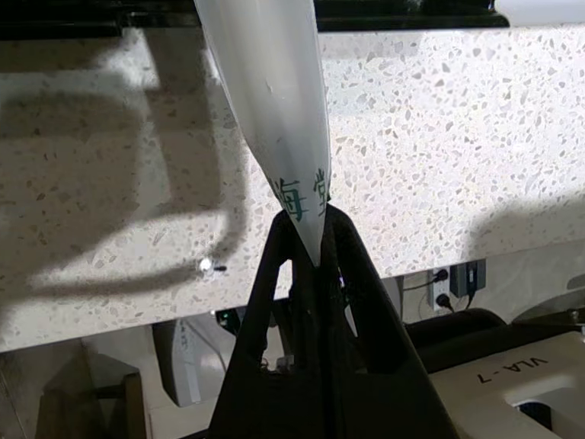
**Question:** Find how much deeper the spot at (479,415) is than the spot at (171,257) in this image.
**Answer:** approximately 4.1 inches

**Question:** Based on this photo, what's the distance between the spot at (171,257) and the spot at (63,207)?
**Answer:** approximately 2.1 inches

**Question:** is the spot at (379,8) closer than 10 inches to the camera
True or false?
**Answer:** true

